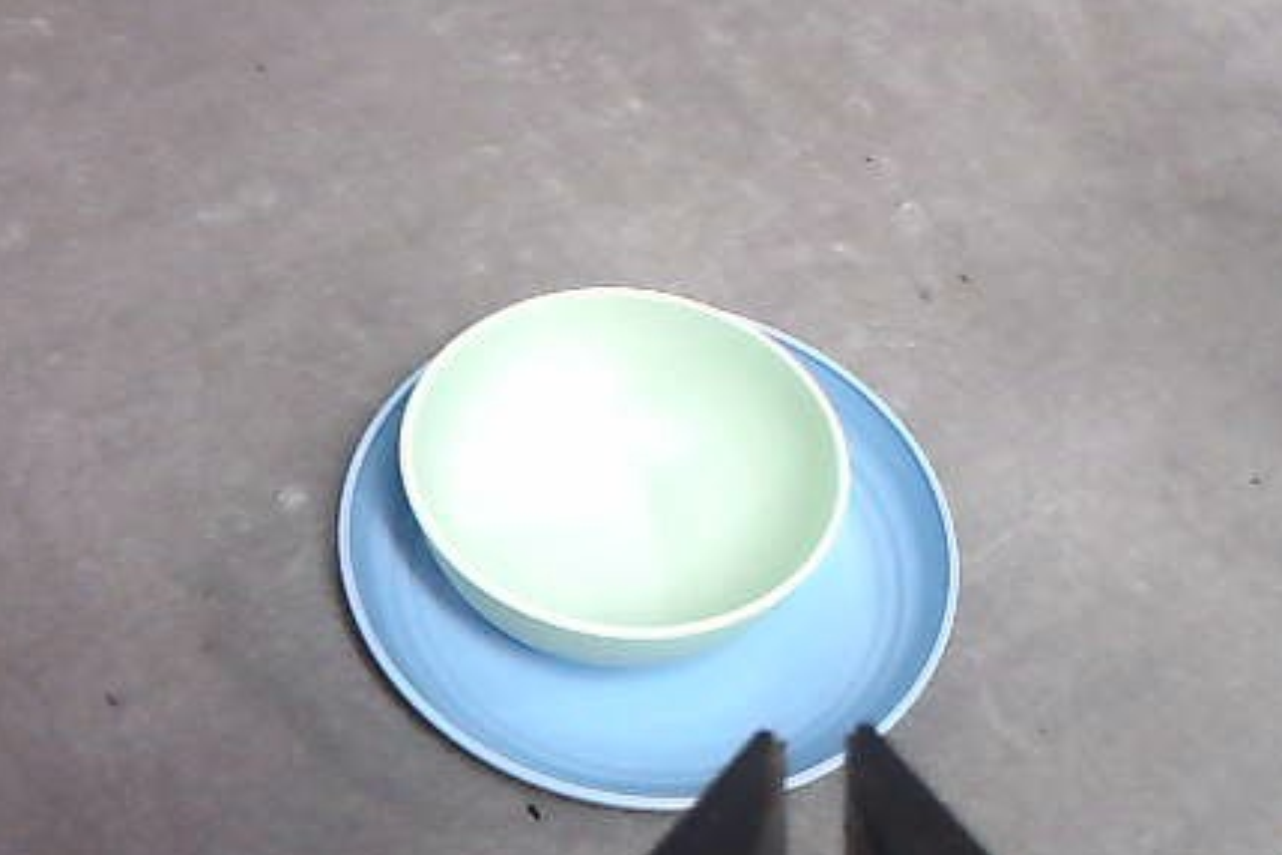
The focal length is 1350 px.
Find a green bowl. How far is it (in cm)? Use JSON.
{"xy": [626, 470], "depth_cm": 48.3}
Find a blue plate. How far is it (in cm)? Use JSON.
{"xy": [844, 653], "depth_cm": 45.2}
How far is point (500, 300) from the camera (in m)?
0.522
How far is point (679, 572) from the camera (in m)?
0.458
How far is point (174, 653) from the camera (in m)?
0.405
